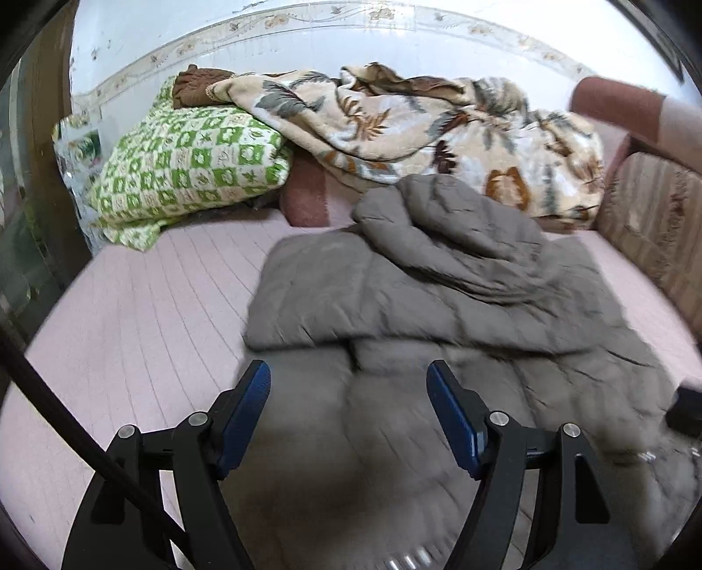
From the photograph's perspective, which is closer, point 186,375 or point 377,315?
point 377,315

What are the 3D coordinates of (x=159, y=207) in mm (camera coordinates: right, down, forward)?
(-385, -173, 427)

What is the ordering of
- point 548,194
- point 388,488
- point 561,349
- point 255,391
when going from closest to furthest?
point 255,391 < point 388,488 < point 561,349 < point 548,194

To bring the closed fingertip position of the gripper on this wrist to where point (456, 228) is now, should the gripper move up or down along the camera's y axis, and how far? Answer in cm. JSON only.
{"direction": "up", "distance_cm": 10.5}

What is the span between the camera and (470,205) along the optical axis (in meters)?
0.307

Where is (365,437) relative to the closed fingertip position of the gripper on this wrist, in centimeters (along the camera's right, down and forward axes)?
(1.1, 6.8, 4.1)

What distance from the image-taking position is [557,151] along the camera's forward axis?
1.612 ft

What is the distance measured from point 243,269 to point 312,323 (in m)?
0.232

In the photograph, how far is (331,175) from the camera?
48.7 centimetres

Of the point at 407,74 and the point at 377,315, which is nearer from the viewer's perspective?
the point at 377,315

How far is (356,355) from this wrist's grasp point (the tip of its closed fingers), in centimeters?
8.6

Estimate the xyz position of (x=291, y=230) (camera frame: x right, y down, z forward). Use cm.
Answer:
(-11.5, -12.2, 51.3)

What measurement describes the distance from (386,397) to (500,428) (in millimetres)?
138

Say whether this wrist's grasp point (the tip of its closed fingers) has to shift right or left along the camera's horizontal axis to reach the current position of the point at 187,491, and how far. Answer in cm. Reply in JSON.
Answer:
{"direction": "left", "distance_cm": 3.8}

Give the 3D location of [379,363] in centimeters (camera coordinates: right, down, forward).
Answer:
(2.3, 5.6, 20.8)

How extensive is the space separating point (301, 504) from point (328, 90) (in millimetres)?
663

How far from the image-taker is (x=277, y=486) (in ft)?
0.463

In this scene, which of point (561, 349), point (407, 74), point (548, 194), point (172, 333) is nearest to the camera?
point (561, 349)

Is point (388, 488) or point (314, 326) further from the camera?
point (314, 326)

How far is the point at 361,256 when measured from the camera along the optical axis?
0.276m

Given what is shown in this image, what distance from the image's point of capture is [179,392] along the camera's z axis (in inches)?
8.77

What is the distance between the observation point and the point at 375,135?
460mm

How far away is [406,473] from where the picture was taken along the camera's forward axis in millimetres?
149

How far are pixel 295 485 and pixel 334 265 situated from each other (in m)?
0.198

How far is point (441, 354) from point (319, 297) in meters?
0.113

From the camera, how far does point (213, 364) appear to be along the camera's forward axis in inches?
10.02

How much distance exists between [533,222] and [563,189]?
0.974ft
